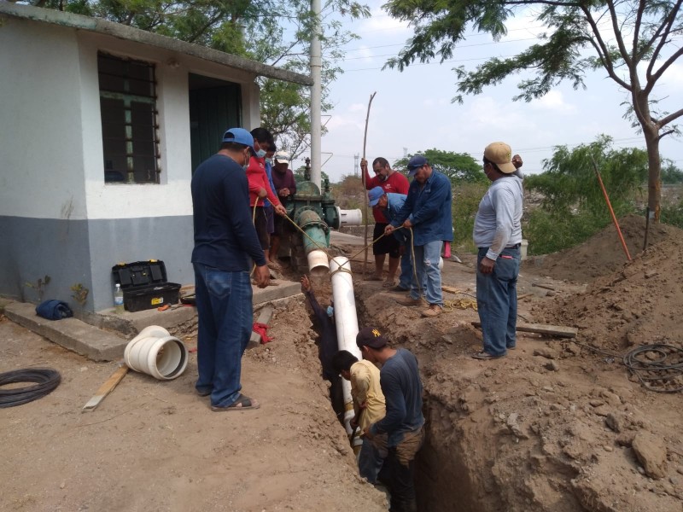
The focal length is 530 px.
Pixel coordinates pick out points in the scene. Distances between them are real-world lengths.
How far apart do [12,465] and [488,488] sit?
3303 mm

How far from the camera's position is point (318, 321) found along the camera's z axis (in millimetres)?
7457

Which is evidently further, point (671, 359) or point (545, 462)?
point (671, 359)

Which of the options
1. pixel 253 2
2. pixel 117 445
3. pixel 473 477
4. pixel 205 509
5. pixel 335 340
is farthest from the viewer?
pixel 253 2

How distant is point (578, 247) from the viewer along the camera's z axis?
11.1 meters

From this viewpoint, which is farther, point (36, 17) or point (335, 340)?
point (335, 340)

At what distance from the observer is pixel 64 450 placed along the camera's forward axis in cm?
350

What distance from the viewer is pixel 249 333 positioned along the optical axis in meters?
4.08

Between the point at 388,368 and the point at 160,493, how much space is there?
6.81ft

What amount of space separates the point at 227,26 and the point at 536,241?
8.88m

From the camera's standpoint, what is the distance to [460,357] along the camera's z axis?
5266 mm

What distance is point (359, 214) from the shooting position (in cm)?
1075

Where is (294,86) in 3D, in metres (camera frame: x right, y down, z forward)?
(-1.26, -4.60, 14.45)

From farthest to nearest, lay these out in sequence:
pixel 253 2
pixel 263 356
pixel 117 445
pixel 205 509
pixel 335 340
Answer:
pixel 253 2, pixel 335 340, pixel 263 356, pixel 117 445, pixel 205 509

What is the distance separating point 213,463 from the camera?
3369 mm

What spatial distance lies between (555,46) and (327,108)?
20.9ft

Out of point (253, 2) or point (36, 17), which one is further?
point (253, 2)

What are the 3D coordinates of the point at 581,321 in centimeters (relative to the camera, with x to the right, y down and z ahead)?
(259, 70, 573)

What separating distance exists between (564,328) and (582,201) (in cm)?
963

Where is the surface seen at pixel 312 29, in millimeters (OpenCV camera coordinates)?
(-598, -4741, 11133)

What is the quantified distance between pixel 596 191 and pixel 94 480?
13360 millimetres

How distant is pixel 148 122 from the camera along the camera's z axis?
21.2ft

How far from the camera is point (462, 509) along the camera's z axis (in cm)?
454
